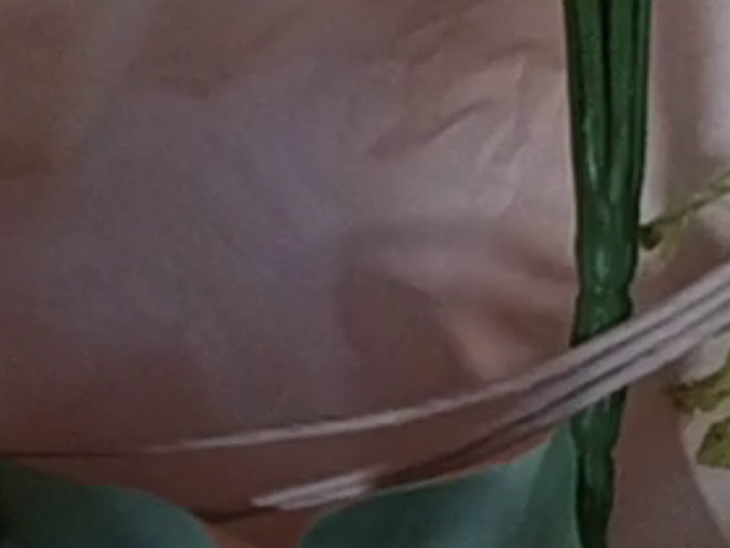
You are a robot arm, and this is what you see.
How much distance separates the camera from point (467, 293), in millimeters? 124 millimeters
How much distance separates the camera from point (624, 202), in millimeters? 108 millimeters
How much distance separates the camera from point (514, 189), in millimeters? 121 millimeters
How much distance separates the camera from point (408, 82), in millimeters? 134 millimeters
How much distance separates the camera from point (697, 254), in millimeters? 103 millimeters
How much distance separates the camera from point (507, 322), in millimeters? 119 millimeters
